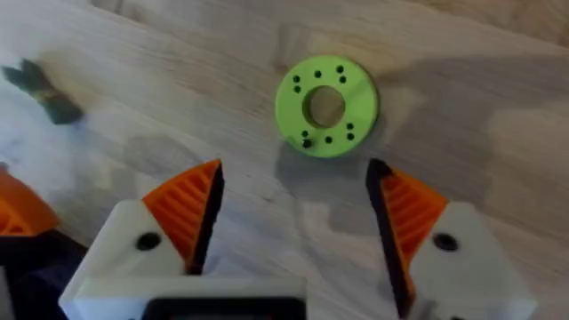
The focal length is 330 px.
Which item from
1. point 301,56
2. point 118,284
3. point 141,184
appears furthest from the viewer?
point 141,184

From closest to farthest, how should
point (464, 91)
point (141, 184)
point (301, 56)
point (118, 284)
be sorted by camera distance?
point (118, 284) → point (464, 91) → point (301, 56) → point (141, 184)

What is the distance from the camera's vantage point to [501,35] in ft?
0.81

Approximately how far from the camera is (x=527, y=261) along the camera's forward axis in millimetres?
269

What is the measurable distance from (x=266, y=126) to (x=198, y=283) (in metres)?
0.21

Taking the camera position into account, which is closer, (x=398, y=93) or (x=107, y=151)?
(x=398, y=93)

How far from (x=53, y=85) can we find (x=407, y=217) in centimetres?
42.4

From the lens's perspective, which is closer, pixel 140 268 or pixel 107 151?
pixel 140 268

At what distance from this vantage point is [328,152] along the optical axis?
0.28m

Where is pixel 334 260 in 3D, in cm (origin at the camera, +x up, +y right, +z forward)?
(-10.3, 4.5, 31.7)

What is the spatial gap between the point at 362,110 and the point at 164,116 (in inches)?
8.26

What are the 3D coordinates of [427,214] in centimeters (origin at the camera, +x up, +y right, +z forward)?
(-2.9, 6.7, 15.7)

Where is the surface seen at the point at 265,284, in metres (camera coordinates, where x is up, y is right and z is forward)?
(-0.046, -0.008, 0.115)

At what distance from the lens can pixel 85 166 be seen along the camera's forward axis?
390 millimetres

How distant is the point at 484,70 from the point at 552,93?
0.05 m

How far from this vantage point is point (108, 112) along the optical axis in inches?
14.52

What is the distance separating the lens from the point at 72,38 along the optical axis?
0.37m

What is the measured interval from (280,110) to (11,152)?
0.38m

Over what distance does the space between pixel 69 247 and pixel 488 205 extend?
1.528 ft

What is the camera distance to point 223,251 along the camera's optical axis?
0.35 metres

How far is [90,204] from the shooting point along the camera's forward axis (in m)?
0.40

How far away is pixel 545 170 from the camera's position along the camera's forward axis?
0.834 feet

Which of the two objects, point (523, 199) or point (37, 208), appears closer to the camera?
point (37, 208)
